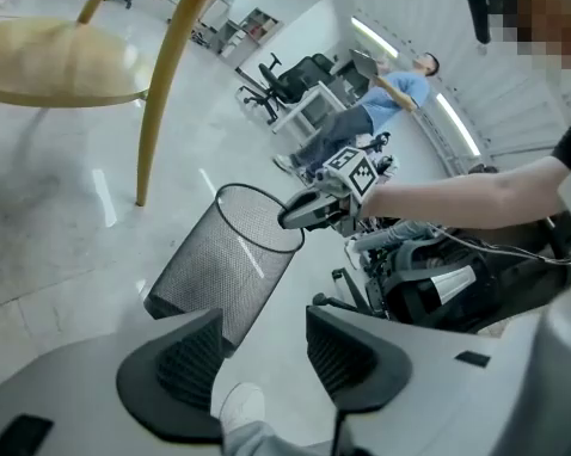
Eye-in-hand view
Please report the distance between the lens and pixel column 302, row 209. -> 30.9 centimetres
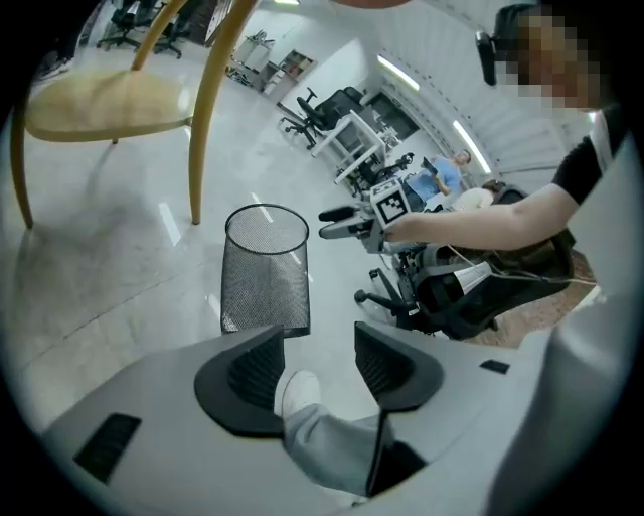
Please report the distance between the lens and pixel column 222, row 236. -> 42.9 centimetres
